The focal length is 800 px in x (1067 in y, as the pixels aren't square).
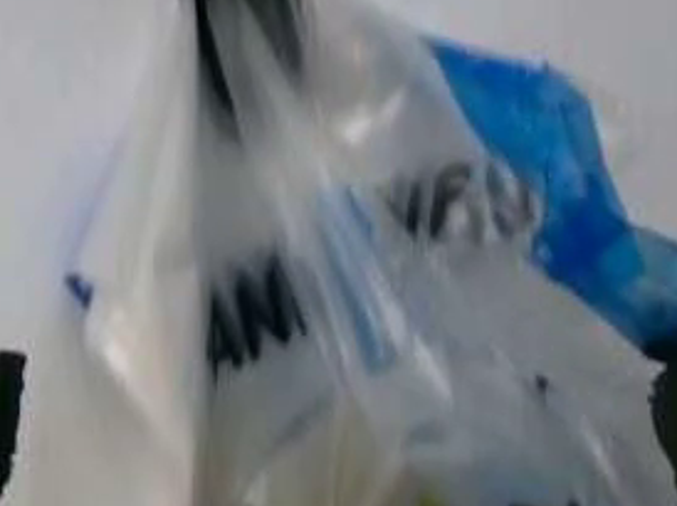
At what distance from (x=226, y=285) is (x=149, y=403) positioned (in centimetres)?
10.5

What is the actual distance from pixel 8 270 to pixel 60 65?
0.237 ft

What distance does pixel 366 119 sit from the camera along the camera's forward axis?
1.345ft

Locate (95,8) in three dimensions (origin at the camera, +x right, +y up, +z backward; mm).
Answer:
(-110, 82, -366)

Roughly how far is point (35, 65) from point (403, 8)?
0.687ft

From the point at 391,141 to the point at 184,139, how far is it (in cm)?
12.0

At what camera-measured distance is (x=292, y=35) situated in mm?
399

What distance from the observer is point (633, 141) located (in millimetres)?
580

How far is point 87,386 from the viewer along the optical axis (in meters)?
0.351

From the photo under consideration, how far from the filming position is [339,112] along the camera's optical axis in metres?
0.410

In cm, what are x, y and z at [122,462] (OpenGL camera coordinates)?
(-9.9, -7.2, -35.7)

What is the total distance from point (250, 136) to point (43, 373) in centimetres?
13.2

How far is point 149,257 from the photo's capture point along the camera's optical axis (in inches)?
11.93

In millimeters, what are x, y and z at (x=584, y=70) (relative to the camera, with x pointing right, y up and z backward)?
(158, 87, -553)

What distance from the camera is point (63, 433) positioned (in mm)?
344

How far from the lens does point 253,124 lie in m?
0.399

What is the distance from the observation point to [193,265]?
311mm
